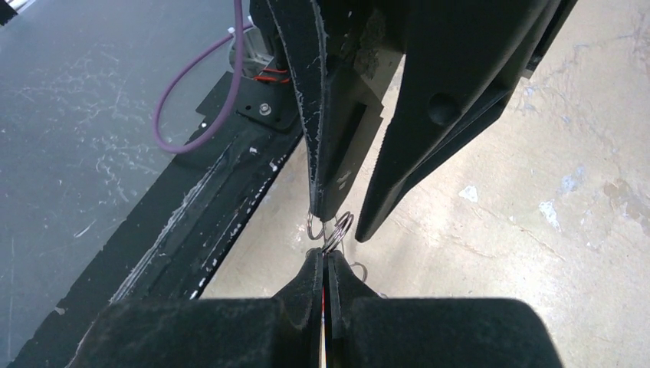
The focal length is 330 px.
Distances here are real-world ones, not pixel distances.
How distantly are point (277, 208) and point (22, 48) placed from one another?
0.457 m

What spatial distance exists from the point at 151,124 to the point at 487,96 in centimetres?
37.9

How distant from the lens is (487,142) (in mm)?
337

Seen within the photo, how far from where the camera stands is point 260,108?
367 mm

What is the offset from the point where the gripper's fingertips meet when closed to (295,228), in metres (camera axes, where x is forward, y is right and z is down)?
(0.172, -0.032, 0.012)

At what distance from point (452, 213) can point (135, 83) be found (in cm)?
40.4

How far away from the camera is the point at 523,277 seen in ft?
0.919

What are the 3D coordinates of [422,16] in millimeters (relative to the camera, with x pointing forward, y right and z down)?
(66, 18, -34)

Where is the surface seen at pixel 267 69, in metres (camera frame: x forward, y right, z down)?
(0.391, -0.075, -0.140)

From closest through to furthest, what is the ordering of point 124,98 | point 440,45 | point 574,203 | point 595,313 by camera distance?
point 440,45 < point 595,313 < point 574,203 < point 124,98

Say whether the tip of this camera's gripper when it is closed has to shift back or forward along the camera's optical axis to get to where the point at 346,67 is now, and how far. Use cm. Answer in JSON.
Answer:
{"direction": "back", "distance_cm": 4.3}

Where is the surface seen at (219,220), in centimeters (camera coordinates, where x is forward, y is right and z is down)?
(32.8, -11.0, 3.1)

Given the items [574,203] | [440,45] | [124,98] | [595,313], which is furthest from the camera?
[124,98]

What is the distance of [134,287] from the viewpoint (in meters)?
0.306

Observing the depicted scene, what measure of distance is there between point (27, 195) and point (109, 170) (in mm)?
92

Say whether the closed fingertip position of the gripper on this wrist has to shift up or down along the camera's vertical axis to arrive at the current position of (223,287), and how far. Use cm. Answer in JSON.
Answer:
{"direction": "down", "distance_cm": 6.5}

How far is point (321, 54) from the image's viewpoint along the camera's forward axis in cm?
9.4

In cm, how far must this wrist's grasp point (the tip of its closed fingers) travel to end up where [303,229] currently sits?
17.3

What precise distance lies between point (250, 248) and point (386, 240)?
0.129 meters

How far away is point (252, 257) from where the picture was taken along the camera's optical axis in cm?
31.2

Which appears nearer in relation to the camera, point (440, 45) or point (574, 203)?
point (440, 45)

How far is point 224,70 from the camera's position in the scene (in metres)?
0.406

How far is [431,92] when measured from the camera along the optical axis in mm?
79

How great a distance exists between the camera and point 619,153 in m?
0.318

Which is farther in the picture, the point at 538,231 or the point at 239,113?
the point at 239,113

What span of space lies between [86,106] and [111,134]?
0.064 m

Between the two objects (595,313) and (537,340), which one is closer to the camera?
(537,340)
